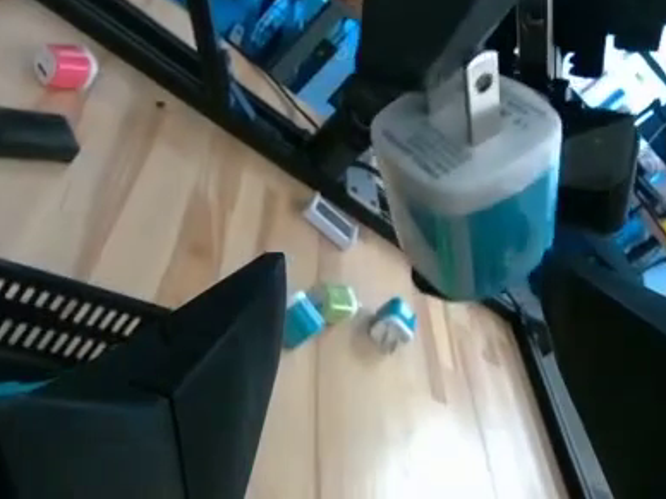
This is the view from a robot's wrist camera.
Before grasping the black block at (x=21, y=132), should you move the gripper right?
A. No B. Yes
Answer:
A
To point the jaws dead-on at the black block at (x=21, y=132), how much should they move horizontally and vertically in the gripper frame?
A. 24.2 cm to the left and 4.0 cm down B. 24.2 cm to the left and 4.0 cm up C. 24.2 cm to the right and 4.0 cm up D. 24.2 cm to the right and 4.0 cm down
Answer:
A
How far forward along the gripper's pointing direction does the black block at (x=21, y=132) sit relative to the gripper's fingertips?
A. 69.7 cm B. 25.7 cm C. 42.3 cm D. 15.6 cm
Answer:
B
